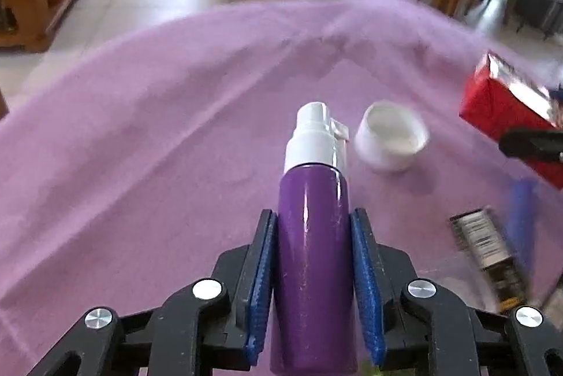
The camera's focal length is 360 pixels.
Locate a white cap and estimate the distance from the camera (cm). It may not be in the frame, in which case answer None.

(391, 142), 19.4 cm

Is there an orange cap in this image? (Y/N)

N

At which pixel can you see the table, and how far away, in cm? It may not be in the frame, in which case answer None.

(87, 155), 14.4 cm

